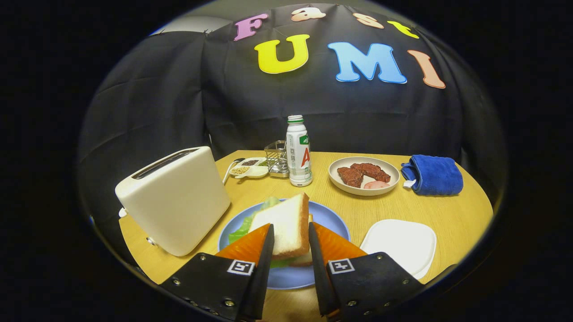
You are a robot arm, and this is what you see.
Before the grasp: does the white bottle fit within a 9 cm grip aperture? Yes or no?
Yes.
